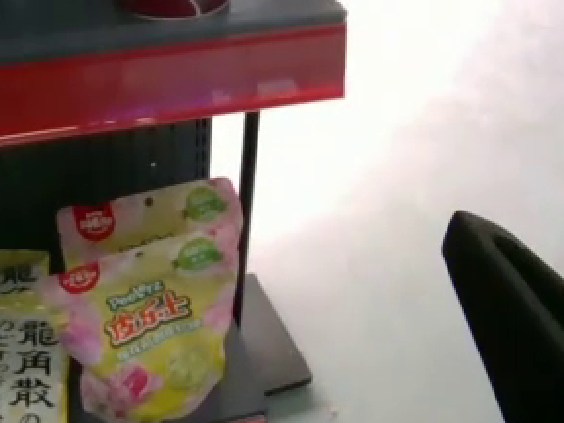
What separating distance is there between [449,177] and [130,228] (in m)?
1.45

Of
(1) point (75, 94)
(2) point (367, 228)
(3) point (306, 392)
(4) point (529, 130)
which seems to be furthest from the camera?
(4) point (529, 130)

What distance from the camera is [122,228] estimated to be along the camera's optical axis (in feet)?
1.89

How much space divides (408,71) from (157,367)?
1.82m

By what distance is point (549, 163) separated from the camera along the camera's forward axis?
201.4 cm

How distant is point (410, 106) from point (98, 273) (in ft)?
5.59

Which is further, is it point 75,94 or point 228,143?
point 228,143

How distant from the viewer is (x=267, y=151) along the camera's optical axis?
1851 mm

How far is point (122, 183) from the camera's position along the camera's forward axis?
80.2 cm

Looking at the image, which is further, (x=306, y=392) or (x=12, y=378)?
(x=306, y=392)

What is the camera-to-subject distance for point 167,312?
22.73 inches

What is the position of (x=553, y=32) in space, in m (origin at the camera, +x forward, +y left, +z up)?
(2.554, -0.923, 0.621)

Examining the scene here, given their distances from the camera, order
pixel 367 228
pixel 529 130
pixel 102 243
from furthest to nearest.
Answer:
pixel 529 130, pixel 367 228, pixel 102 243

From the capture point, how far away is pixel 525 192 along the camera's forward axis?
1905 mm

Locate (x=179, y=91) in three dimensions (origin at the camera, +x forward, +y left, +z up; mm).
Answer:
(347, 55, 64)

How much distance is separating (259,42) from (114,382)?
0.36m

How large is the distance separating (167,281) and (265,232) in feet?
3.51

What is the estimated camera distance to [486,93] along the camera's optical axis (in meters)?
2.22

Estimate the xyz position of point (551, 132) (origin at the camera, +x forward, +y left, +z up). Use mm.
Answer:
(2125, -772, 227)

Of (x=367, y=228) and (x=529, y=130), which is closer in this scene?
(x=367, y=228)

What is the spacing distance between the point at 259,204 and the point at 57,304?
1186mm

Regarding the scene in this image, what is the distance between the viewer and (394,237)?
5.554ft

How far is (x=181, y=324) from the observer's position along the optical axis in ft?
1.93
